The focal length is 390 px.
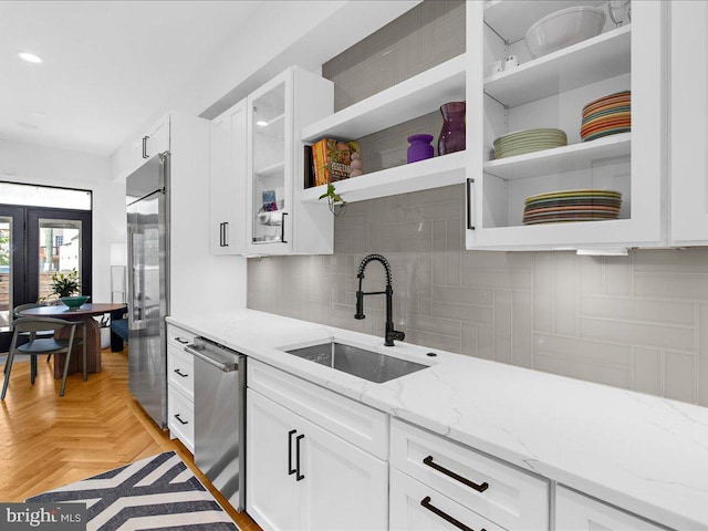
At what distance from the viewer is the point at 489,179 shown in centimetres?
127

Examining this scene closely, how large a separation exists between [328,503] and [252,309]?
1.97 m

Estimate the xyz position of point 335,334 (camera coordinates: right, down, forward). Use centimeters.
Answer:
(-10, 38, 214)

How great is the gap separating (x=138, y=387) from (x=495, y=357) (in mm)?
2981

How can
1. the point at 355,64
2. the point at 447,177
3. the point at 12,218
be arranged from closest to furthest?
the point at 447,177 → the point at 355,64 → the point at 12,218

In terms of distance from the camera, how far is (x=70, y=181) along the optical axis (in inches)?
214

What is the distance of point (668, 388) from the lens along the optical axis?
1.18 meters

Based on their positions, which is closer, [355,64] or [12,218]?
[355,64]

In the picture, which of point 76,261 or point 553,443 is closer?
point 553,443

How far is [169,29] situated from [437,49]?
2011 millimetres

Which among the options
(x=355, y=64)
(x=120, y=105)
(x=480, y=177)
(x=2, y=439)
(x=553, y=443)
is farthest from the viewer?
(x=120, y=105)

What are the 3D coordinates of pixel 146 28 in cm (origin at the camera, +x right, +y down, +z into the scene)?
(-145, -165, 272)

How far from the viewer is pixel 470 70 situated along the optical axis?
130 centimetres

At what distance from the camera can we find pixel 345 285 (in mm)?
2293

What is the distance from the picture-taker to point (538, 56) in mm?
1229

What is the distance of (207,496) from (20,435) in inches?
70.9

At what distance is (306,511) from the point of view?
149cm

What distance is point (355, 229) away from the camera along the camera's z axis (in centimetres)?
223

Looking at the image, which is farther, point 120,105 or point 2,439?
point 120,105

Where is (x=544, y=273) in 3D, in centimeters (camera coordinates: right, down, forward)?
(71, 3, 146)

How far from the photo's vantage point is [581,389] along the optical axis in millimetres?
1271

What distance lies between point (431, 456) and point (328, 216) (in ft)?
5.11

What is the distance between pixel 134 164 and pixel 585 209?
5182 mm
